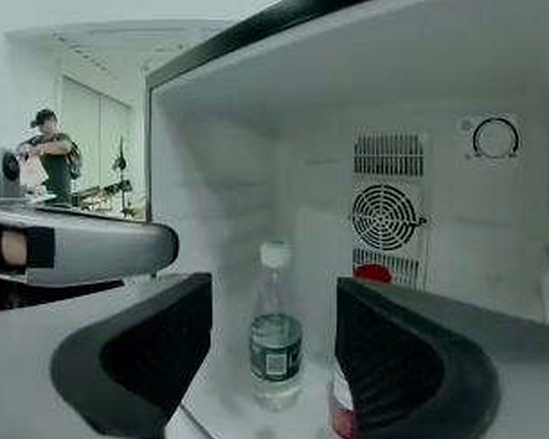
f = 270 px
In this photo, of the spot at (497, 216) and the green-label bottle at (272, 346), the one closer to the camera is the spot at (497, 216).
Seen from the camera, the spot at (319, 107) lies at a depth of thirty-one centimetres.
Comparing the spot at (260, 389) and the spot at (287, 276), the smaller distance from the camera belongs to the spot at (260, 389).
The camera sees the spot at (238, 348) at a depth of forty-one centimetres.
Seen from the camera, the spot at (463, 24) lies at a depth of nine centimetres.
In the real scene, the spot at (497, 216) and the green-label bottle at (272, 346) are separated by twenty-seven centimetres, point to point.
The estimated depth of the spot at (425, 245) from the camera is twenty-nine centimetres.
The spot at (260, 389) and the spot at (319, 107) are thirty-six centimetres apart.
